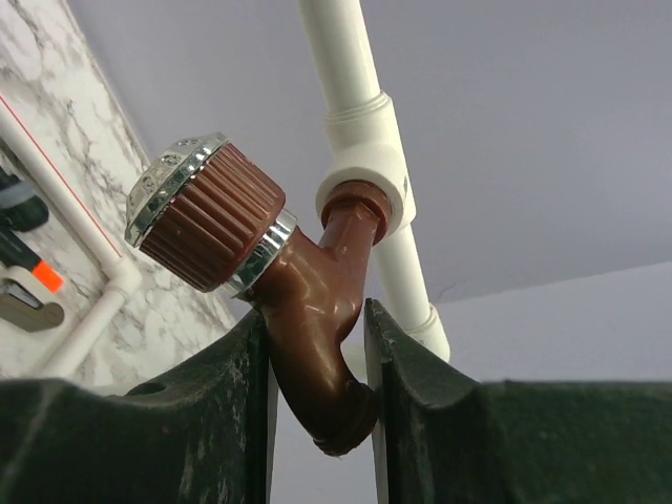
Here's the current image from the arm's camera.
Q1. How much farther into the scene does the spot at (118, 368) lie than the spot at (167, 237)?
A1. 39.7 cm

Q2. How much farther into the scene does the spot at (318, 107) lie than the spot at (275, 324)?
A2. 47.2 cm

Q3. How much farther into the scene does the spot at (385, 33) lie than the spot at (374, 306)?
A3. 39.7 cm

Q4. What's the range from the camera to the spot at (572, 213)?
A4. 63.1 cm

Q5. From the spot at (167, 237), how far is the spot at (572, 213)?
A5. 66.6 cm

Q6. Determine the distance from the spot at (275, 324) to the spot at (118, 368).
A6. 48.0 cm

